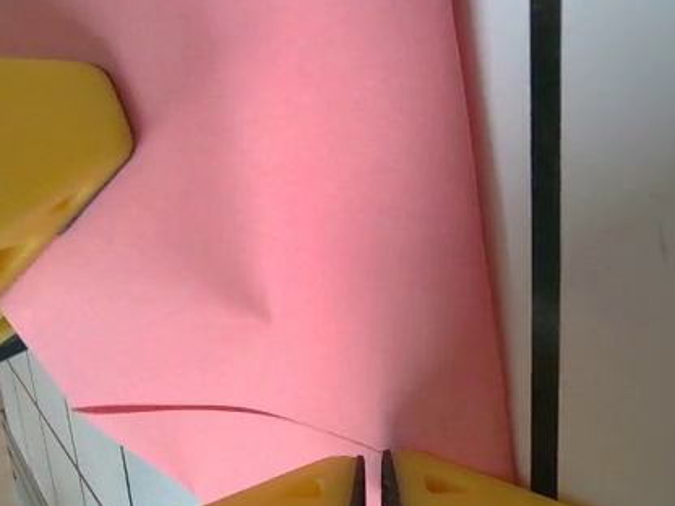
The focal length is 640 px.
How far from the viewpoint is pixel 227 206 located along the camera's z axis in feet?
0.34

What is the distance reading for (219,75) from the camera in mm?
97

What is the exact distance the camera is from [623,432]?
6.7cm

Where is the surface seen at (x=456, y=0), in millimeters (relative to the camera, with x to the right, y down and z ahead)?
(14, -29, 74)

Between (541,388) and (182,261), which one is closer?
(541,388)

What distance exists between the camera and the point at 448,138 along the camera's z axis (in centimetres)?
7.7

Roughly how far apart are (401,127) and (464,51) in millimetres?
12

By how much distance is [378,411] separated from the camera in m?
0.10

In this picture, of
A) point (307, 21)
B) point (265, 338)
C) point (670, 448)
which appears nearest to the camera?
point (670, 448)

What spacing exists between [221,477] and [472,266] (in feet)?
0.27

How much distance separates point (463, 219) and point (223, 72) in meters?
0.04

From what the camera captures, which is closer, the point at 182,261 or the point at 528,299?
the point at 528,299

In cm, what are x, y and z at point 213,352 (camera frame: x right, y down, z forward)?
(-2.2, 1.8, 11.7)

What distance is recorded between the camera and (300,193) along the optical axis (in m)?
0.09

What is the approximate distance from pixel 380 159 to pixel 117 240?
5.5 centimetres

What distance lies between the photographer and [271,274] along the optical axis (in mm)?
104

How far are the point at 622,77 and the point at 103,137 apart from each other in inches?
3.06

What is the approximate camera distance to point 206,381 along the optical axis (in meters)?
0.12

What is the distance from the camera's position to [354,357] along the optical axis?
0.10m

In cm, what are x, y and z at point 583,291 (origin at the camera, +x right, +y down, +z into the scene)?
(2.6, 0.4, 6.8)

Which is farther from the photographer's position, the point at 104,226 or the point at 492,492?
the point at 104,226

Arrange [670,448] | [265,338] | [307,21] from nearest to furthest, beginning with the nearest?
[670,448] → [307,21] → [265,338]

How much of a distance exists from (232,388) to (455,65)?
73 millimetres
